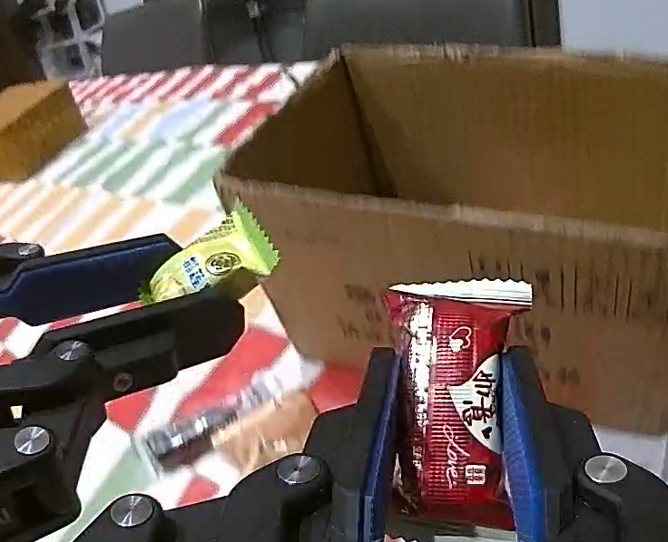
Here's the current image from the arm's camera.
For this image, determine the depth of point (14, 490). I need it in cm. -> The camera is 7.5 centimetres from point (14, 490).
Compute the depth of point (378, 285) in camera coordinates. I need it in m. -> About 0.261 metres.
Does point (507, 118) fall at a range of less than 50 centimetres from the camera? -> yes
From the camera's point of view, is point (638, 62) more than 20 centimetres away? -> yes
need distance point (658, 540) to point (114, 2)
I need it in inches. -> I'd say 97.9 inches.
